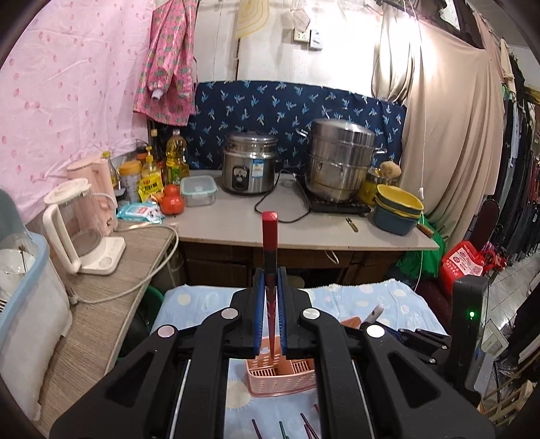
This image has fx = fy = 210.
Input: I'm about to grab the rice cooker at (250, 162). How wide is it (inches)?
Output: 8.8 inches
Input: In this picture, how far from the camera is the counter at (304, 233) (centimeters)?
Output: 70.2 centimeters
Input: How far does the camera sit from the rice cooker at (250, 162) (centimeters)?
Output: 81.6 centimeters
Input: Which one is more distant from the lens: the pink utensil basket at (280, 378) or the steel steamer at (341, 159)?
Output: the steel steamer
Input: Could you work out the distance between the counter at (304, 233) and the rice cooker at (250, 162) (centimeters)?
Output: 35.9 centimeters
